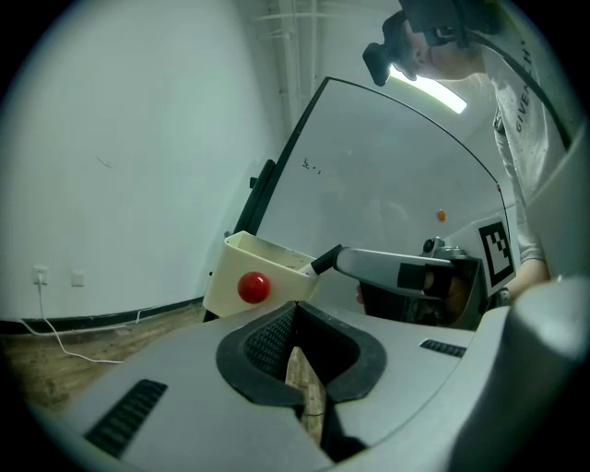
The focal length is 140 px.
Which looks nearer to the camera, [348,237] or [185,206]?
[348,237]

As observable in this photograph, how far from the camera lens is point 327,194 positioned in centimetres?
28.0

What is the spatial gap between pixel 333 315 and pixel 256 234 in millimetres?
205

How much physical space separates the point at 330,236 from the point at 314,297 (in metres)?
0.116

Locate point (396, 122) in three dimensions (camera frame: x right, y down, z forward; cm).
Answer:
(37.7, -41.7, 35.7)

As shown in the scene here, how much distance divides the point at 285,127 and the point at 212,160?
1.792 meters

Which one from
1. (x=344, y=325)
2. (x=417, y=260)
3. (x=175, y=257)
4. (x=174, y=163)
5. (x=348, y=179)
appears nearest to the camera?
(x=344, y=325)

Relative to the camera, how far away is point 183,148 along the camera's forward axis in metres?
0.875

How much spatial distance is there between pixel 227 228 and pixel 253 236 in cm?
182.8

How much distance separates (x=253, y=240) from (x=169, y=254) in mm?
1465

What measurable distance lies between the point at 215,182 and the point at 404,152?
64.49 inches

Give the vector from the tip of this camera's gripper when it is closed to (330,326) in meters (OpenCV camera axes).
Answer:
(0.012, -0.002, -0.041)

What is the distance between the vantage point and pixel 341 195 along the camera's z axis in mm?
280

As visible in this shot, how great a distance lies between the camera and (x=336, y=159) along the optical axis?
300 mm

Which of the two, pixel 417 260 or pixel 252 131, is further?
pixel 252 131

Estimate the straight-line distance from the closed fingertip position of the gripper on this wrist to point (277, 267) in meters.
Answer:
0.046

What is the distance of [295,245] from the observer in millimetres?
255

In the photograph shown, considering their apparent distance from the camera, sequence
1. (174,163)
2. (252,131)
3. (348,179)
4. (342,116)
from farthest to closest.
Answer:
(252,131) → (174,163) → (342,116) → (348,179)

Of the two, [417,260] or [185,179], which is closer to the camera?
[417,260]

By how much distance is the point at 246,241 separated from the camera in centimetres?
19.9

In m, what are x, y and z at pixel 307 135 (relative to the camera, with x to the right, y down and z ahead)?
(0.034, -0.257, 0.310)

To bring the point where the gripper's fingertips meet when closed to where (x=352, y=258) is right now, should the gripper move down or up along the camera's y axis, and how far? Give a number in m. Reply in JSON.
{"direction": "up", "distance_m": 0.032}

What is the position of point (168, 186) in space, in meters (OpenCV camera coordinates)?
(-1.038, -0.401, 0.880)

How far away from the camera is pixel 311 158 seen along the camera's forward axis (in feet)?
0.971

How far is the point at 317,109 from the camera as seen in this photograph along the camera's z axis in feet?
1.108

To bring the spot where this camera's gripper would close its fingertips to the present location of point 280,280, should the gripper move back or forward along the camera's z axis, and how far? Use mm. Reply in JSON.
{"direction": "forward", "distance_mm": 30}

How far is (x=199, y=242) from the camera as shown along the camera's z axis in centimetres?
143.5
